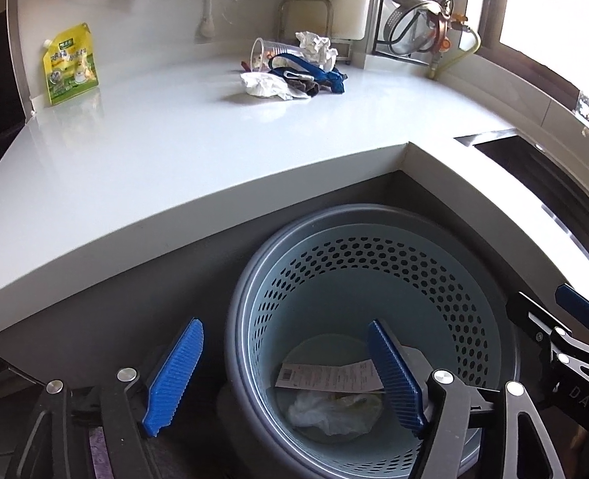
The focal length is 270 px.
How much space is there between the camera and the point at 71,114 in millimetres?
300

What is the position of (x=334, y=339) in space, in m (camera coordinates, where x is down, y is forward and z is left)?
(0.163, 0.423, -0.067)

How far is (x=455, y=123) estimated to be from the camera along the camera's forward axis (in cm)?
34.8

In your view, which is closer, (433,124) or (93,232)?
(93,232)

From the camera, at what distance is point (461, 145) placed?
28.2 centimetres

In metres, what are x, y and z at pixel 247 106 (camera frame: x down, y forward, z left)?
(-0.153, 0.283, 0.053)

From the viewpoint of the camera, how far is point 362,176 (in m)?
0.252

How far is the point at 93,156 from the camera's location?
7.83 inches

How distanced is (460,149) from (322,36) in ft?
1.436

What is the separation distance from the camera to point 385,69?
575 mm

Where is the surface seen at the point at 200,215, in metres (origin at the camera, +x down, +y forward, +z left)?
(-0.016, 0.174, 0.063)

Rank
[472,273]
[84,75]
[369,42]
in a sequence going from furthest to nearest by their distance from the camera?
[369,42] → [84,75] → [472,273]

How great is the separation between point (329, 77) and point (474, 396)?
1.238 ft

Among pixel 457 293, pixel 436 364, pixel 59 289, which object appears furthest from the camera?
pixel 436 364

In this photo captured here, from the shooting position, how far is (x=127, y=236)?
5.77 inches

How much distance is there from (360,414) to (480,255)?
255 mm

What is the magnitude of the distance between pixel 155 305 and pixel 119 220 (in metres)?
0.089

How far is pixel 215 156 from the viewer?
200 mm

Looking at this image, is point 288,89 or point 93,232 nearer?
point 93,232

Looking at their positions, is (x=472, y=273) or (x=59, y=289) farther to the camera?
(x=472, y=273)

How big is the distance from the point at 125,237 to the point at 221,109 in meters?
0.191

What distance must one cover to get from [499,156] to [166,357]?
1.823ft

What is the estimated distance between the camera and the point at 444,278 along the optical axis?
0.280 metres
